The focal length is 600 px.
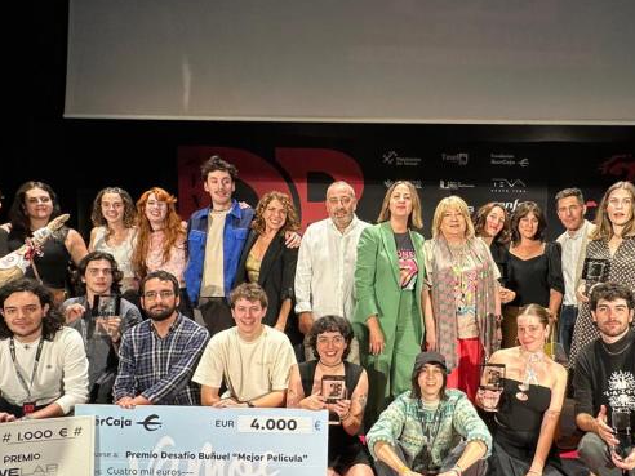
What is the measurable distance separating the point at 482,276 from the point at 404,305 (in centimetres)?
48

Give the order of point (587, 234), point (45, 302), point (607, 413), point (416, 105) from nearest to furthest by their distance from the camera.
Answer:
1. point (607, 413)
2. point (45, 302)
3. point (587, 234)
4. point (416, 105)

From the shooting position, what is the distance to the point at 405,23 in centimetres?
541

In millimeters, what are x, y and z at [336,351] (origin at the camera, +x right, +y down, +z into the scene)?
(99, 554, 2920)

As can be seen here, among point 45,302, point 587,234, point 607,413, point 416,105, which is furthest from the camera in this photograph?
point 416,105

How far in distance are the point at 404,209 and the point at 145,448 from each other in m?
1.80

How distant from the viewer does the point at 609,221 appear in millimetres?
3191

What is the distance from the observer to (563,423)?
3606 millimetres

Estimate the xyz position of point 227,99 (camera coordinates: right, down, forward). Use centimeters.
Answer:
(-78, -124, 569)

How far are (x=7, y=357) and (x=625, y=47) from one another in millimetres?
5164

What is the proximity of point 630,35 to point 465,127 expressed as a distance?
1644 millimetres

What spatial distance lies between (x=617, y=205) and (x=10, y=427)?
3.09 metres

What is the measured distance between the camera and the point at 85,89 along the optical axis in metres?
5.89

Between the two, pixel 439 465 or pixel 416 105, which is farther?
pixel 416 105

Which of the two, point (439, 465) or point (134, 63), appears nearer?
point (439, 465)

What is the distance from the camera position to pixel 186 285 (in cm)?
423

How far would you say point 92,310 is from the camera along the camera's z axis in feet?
12.0

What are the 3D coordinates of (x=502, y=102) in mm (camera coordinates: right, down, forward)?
(1674, -1218, 5302)

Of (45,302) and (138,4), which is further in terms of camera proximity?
(138,4)

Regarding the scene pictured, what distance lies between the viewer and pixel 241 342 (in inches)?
122

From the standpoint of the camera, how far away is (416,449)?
265 centimetres

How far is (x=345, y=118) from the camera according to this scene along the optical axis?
5.53m

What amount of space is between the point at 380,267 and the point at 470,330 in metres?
0.64
